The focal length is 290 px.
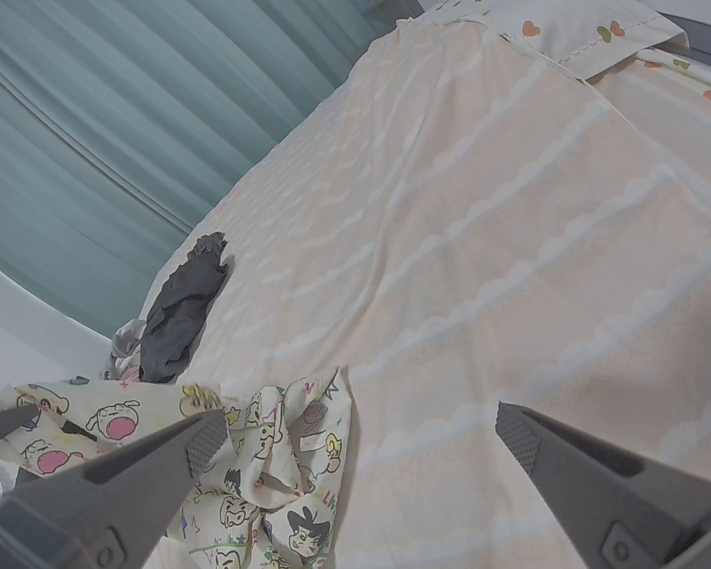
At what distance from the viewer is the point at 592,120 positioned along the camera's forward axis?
181 millimetres

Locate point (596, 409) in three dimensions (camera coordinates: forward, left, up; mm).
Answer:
(133, -140, -75)

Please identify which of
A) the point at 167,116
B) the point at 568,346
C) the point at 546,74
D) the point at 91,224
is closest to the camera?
the point at 568,346

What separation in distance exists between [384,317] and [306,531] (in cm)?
19.5

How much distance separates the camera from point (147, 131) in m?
1.24

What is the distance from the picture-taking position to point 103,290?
1.86 meters

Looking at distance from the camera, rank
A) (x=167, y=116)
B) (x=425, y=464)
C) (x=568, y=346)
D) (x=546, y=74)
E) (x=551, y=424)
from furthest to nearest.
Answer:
(x=167, y=116) → (x=546, y=74) → (x=425, y=464) → (x=568, y=346) → (x=551, y=424)

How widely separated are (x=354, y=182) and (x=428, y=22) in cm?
33.8

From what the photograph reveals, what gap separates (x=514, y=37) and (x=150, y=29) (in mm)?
1628

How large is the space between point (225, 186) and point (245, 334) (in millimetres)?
1427

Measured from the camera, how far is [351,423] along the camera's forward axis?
0.24 meters

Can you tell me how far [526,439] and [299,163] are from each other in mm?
820

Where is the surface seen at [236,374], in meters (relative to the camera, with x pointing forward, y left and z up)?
(0.404, 0.176, -0.135)

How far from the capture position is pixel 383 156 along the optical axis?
0.39m

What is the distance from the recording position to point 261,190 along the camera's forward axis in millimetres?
891

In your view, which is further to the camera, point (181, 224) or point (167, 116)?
point (181, 224)

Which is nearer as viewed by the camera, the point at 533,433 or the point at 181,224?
the point at 533,433

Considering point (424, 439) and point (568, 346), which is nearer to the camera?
point (568, 346)

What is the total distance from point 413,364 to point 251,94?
1551 millimetres

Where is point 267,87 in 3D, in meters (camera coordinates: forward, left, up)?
(1.242, 0.444, 0.986)

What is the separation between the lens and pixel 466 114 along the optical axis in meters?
0.27

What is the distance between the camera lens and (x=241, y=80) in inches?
46.88

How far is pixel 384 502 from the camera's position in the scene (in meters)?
0.18
